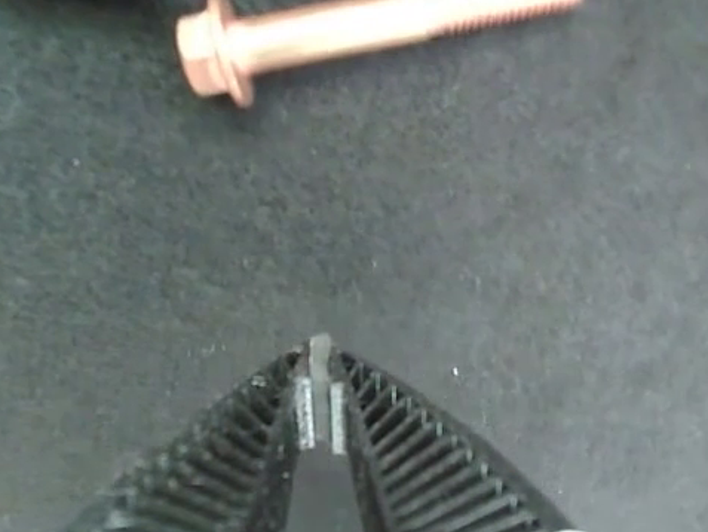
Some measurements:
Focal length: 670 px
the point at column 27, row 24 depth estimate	5.4 inches
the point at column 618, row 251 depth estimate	5.6 inches
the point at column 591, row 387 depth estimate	6.2 inches
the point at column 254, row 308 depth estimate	6.4 inches
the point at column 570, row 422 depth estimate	6.4 inches
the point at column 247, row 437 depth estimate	4.1 inches
